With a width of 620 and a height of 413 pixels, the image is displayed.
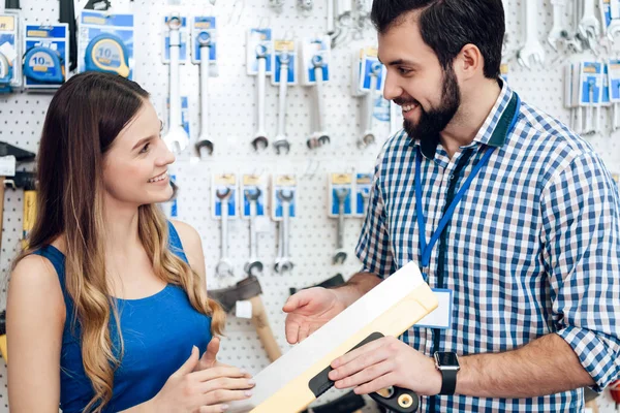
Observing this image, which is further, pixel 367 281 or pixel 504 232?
pixel 367 281

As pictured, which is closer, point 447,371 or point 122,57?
point 447,371

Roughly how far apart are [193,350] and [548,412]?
0.89m

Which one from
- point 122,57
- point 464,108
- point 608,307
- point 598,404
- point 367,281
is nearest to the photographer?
point 608,307

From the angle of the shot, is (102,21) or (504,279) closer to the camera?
(504,279)

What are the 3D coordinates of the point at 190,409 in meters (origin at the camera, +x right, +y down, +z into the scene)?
(-0.25, 0.42, 1.29)

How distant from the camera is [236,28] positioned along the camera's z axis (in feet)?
8.68

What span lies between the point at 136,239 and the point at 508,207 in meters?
1.01

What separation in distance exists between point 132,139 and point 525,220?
1.01m

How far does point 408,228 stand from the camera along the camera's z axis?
174 centimetres

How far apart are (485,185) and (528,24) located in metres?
1.58

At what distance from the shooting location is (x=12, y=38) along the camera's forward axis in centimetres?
234

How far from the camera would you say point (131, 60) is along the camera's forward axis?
2.37 m

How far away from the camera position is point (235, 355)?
2.70 meters

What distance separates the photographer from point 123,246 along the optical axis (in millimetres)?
1711

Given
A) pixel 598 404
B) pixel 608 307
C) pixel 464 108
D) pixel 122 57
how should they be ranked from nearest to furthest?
1. pixel 608 307
2. pixel 464 108
3. pixel 122 57
4. pixel 598 404

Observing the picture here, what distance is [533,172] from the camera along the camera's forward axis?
151 centimetres

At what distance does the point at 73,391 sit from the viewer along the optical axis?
1526 millimetres

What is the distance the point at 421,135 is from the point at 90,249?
2.98 feet

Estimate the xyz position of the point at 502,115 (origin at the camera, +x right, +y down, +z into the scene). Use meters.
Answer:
(0.49, -0.23, 1.60)

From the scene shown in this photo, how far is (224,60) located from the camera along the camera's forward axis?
2.65 m

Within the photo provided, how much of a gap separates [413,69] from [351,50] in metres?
1.18

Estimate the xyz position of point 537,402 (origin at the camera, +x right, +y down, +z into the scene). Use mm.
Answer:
(569, 489, 1563)
